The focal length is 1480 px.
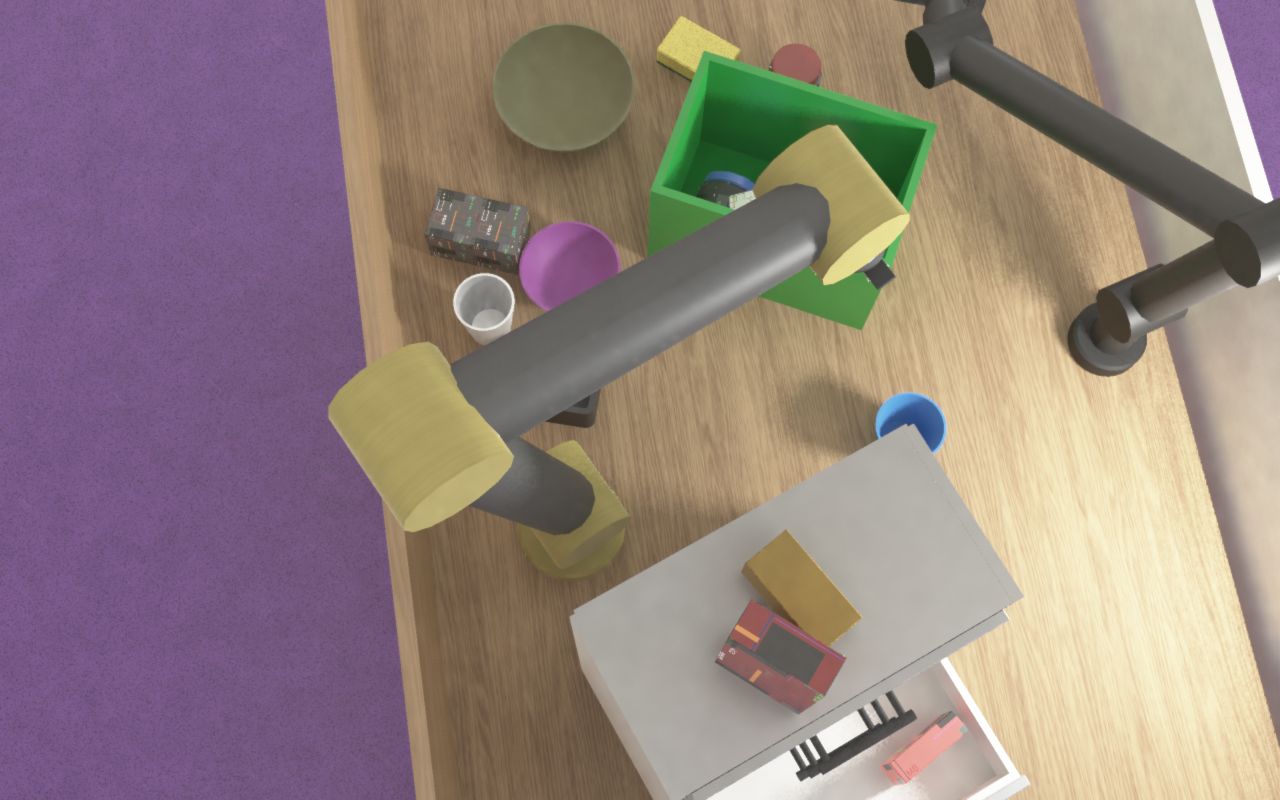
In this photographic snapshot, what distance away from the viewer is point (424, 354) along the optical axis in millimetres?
1158

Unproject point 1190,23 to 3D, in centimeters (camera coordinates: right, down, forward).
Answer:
(67.5, -46.2, 181.1)

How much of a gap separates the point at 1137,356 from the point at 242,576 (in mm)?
1661

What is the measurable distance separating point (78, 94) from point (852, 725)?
216.4 cm

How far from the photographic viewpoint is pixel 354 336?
113.40 inches

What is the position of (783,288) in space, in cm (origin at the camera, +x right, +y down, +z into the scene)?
(18.5, -14.4, 190.7)

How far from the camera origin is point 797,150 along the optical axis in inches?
53.90

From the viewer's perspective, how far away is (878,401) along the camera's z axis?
1.92 metres

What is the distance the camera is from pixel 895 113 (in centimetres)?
179.7

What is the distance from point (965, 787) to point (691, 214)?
2.434ft

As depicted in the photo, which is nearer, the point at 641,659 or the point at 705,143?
the point at 641,659

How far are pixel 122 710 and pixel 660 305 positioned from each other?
1827 millimetres

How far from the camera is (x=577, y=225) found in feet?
6.37

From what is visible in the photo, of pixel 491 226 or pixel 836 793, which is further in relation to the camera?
pixel 491 226

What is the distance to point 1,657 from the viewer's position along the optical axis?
2698 mm

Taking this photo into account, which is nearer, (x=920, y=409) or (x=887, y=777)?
(x=887, y=777)

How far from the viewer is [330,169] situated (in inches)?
117.33
